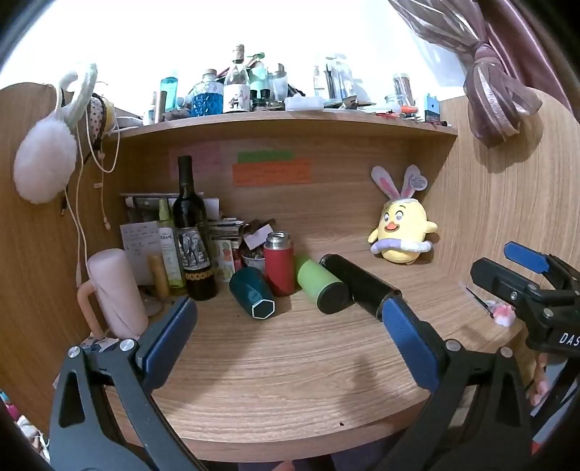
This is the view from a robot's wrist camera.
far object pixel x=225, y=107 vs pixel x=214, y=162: Pixel x=214, y=162.
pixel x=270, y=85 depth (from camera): 40.7 cm.
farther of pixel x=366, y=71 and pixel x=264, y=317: Pixel x=366, y=71.
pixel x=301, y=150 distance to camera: 55.9 cm.
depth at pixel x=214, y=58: 45.7 cm.
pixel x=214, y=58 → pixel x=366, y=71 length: 45.6 cm.
